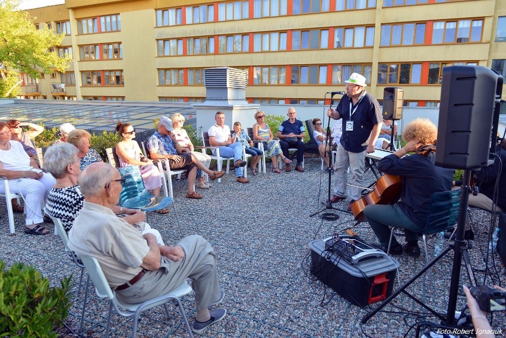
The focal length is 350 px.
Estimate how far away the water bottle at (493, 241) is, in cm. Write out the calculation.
Opposite edges: (496, 227), (491, 253)
True span ~ 28.2 cm
Apparent span = sqrt((496 - 491)**2 + (253 - 227)**2) = 26 px
Depth = focal length * true span / apparent span = 350 * 28.2 / 26 = 379.6 cm
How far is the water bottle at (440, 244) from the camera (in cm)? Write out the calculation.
Opposite edges: (440, 231), (437, 254)
True span ~ 25.1 cm
Apparent span = sqrt((440 - 437)**2 + (254 - 231)**2) = 23 px
Depth = focal length * true span / apparent span = 350 * 25.1 / 23 = 382.0 cm
